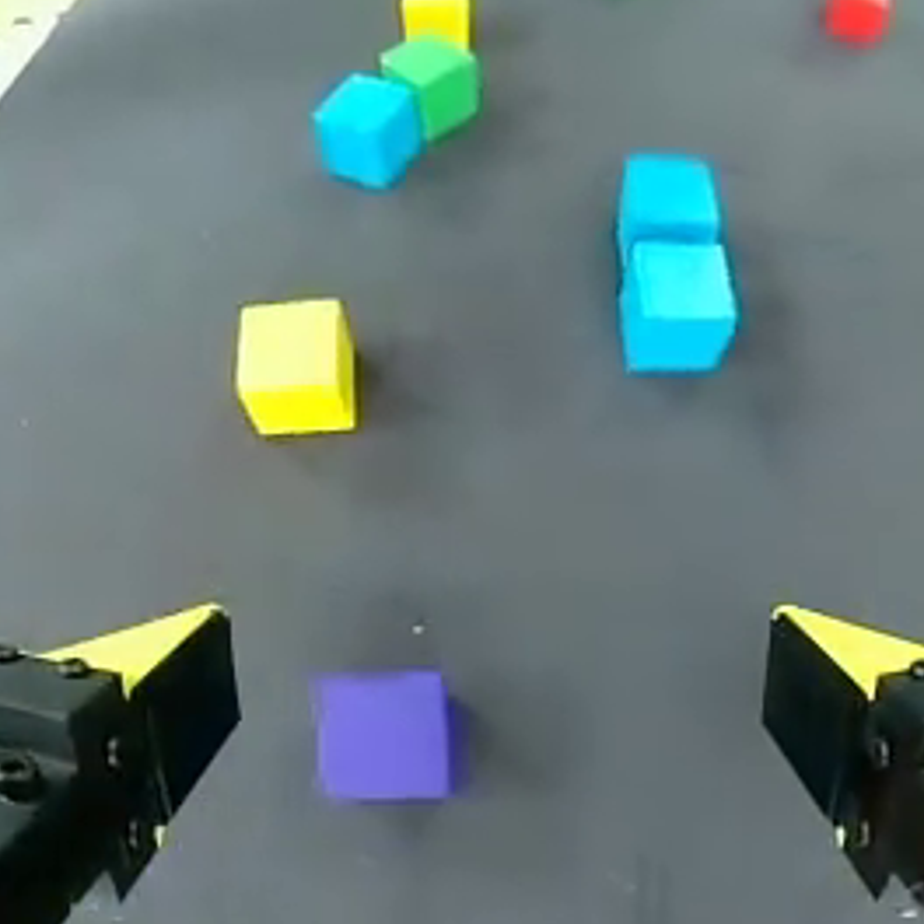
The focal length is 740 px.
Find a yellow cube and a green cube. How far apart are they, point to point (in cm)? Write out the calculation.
Yellow cube: pixel (299, 351), depth ≈ 20.5 cm
Green cube: pixel (428, 68), depth ≈ 28.0 cm
Offset across the image ≈ 11.8 cm
Depth offset = 28.0 - 20.5 = 7.5 cm
Distance = sqrt(offset across the image^2 + depth offset^2) = sqrt(11.8^2 + 7.5^2) = 14.0 cm
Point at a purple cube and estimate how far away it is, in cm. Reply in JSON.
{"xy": [383, 726], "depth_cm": 15.1}
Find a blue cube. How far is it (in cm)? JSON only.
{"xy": [369, 124], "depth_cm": 26.0}
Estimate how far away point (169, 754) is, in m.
0.080
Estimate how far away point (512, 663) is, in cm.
19.0
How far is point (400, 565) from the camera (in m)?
0.203
